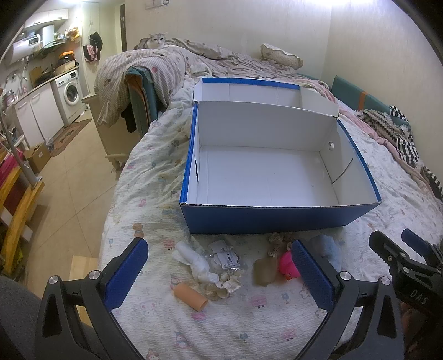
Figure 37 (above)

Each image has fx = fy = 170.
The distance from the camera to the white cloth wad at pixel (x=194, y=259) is 23.0 centimetres.
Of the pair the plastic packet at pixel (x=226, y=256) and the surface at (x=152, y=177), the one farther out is the surface at (x=152, y=177).
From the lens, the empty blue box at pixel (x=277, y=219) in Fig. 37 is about 22.4 centimetres away.
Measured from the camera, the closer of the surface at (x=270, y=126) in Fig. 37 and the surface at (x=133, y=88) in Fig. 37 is the surface at (x=270, y=126) in Fig. 37.
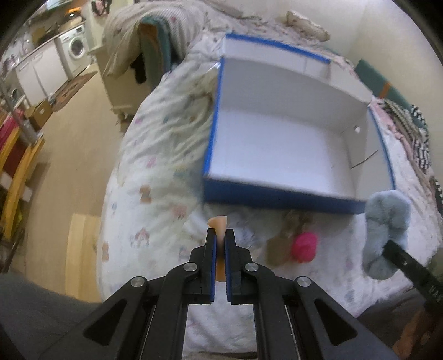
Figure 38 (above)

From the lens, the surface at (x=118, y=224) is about 22.3 centimetres away.
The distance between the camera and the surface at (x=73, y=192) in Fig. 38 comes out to 72.6 centimetres.
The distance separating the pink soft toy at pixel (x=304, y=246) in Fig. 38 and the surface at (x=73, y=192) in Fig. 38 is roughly 110.1 centimetres.
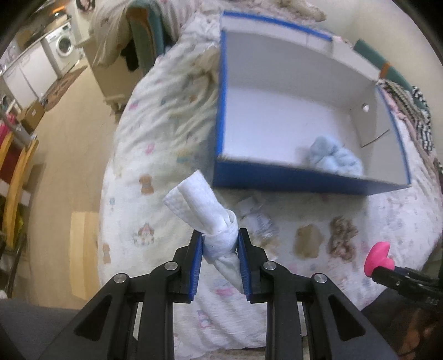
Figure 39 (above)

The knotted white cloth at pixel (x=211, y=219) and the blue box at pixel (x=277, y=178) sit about 10.3 centimetres from each other.
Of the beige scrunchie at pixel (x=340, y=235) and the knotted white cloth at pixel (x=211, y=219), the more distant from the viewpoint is the beige scrunchie.
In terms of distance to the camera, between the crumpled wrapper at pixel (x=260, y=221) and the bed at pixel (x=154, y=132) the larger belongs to the bed.
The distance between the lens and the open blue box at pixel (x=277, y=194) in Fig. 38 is 18.4 centimetres.
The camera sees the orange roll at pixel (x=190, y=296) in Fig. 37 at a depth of 19.8 centimetres.
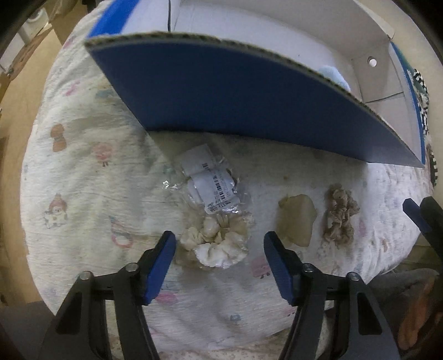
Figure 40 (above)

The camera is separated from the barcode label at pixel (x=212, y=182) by 12.8 centimetres.
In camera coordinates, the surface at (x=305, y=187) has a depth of 16.5 centimetres.
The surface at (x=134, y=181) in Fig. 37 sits 35.3 centimetres from the camera.
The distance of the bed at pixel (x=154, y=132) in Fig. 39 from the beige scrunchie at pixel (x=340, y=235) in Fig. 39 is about 35.8 centimetres.
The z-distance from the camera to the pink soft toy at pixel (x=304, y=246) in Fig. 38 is 22.1 centimetres.
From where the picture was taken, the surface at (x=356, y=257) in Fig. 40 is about 17.6 centimetres away.
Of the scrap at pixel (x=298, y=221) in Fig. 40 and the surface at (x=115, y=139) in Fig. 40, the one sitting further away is the scrap at pixel (x=298, y=221) in Fig. 40.
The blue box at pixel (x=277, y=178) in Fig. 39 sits 17.5 centimetres from the camera.
